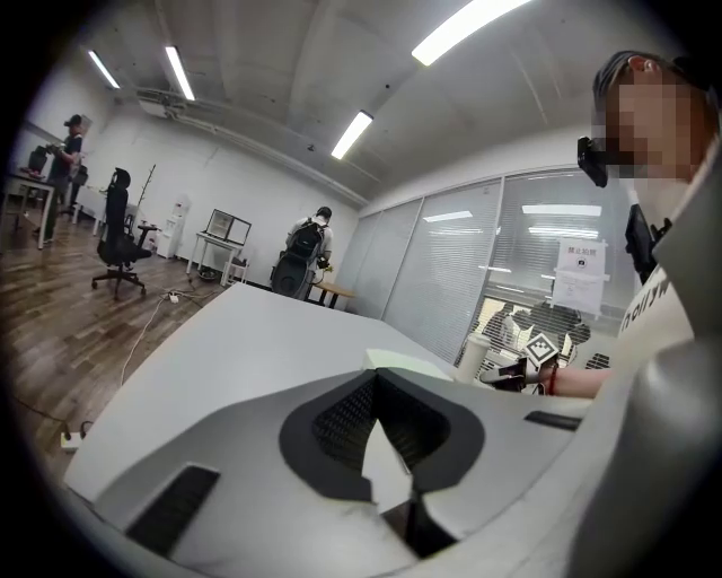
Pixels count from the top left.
In camera coordinates, the spot at [276, 357] has a depth of one foot.
In this image, the depth of the spot at [221, 347] is roughly one foot.
distance from the folder at [405, 362] to the spot at [450, 185] is roughly seven feet
Measured from the camera, the spot at [467, 311] is four feet away.
In this photo, of the folder at [405, 362] and the spot at [350, 136], the more distant one is the spot at [350, 136].
The range from the camera to the spot at [450, 185] is six feet.
The segment joining the spot at [221, 347] and the spot at [247, 152] has a length of fifteen feet.
In the real scene, the spot at [350, 136] and the spot at [467, 311] are separated by nine feet, point to point.
